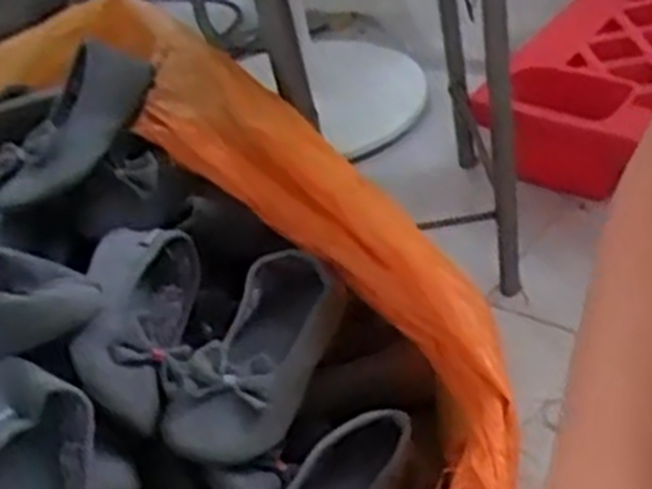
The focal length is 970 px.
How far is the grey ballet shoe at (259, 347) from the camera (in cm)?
82.0
